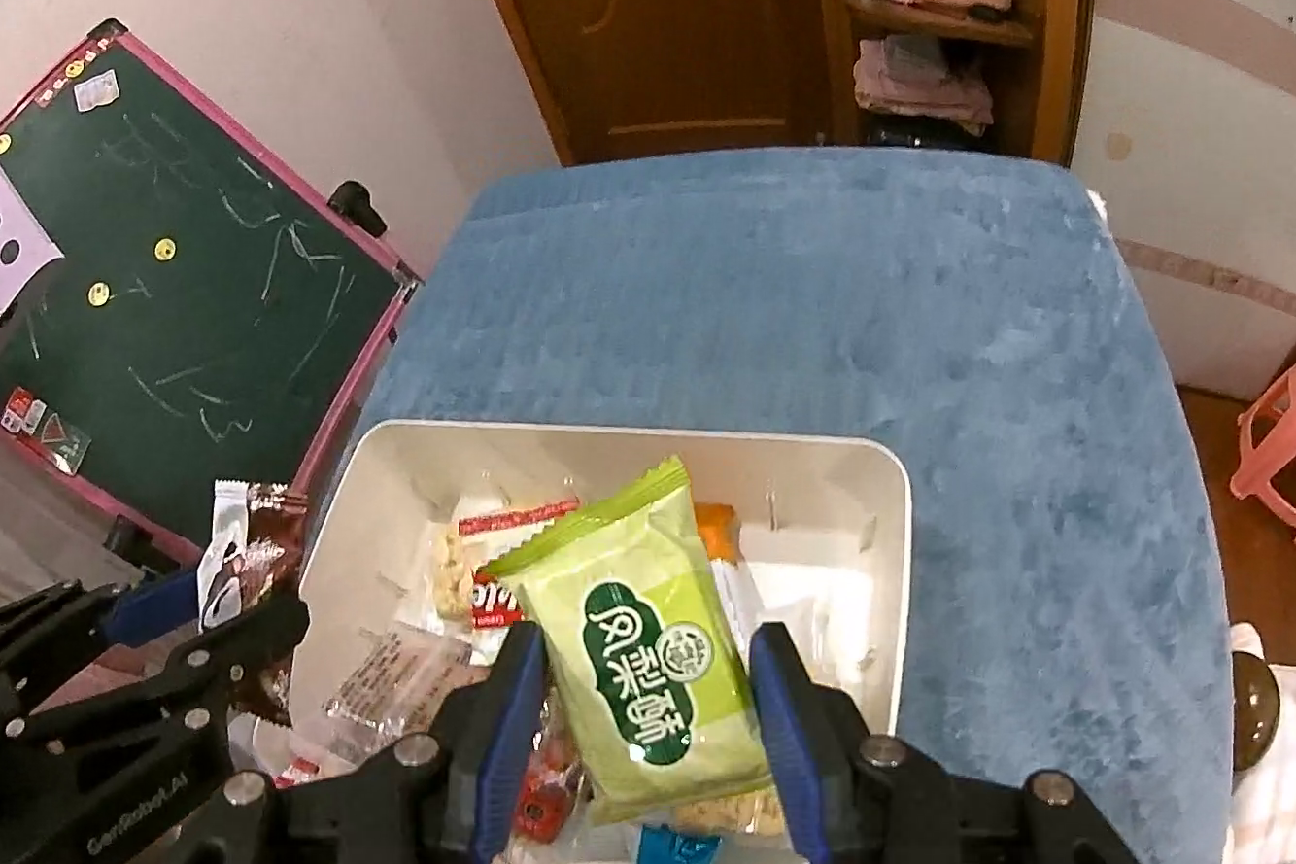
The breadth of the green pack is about 4 centimetres.
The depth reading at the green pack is 12 centimetres.
